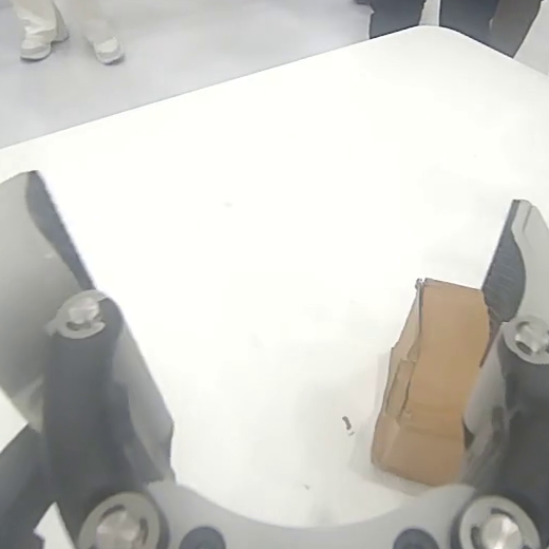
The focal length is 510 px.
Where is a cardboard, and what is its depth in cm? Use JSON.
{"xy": [438, 353], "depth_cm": 24.7}
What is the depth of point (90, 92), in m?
1.75
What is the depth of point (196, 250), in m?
0.40
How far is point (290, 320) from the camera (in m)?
0.35
